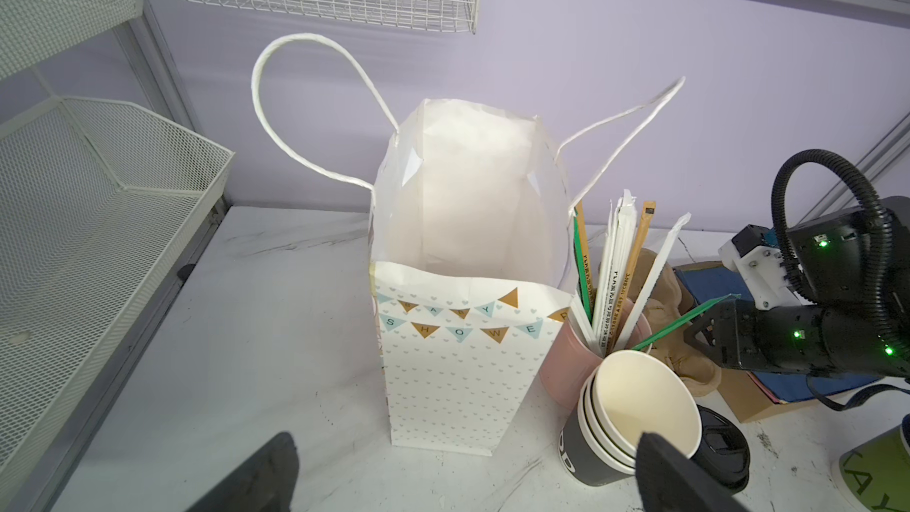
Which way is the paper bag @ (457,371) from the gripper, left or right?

left

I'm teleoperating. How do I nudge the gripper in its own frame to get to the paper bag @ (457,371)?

left by 1.1 centimetres, down by 9.0 centimetres and forward by 12.3 centimetres

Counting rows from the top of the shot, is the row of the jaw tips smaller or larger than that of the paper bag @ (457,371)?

larger

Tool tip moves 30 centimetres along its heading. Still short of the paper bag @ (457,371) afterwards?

no

